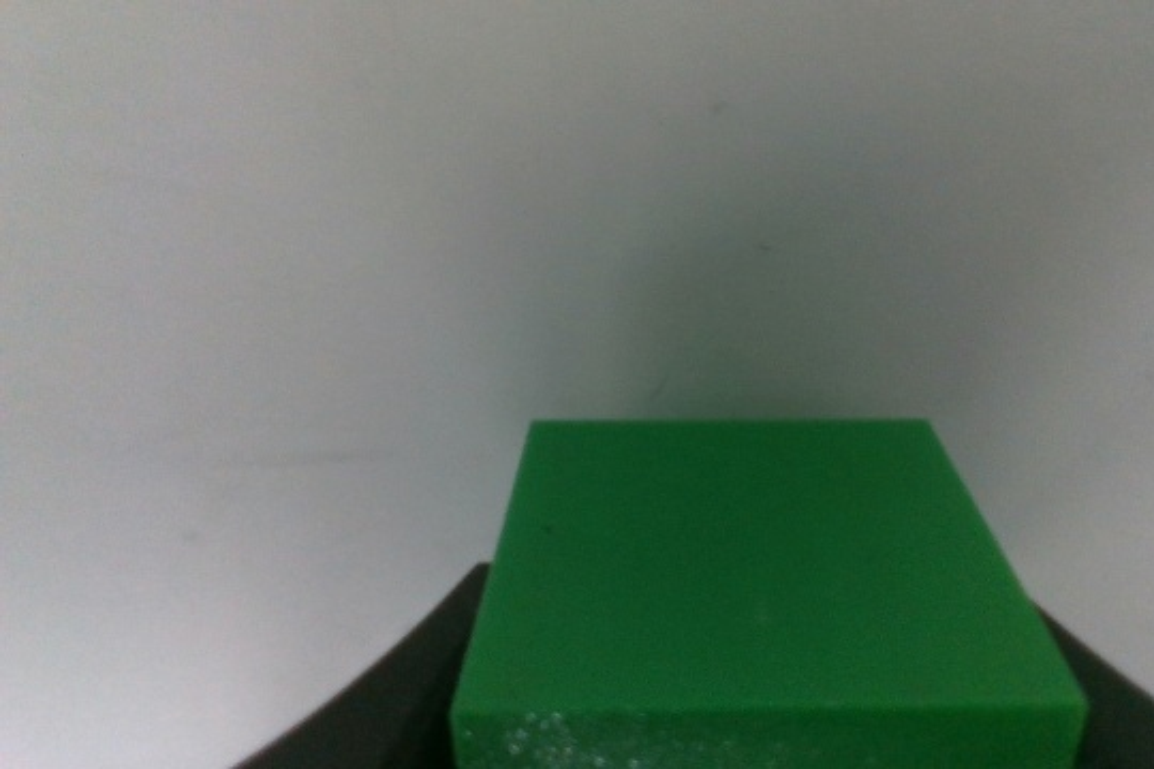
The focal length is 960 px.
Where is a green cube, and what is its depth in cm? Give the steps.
Position in the image: (757, 609)
Edge pixels: (486, 594), (1024, 594)
Size in the image = 1024 − 486 = 538 px
Actual size ≈ 5.1 cm
Depth = focal length × actual size / size in the image = 960 × 5.1 / 538 = 9.1 cm
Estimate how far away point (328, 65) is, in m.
0.112
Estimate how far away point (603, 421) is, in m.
0.119
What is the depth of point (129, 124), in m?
0.114
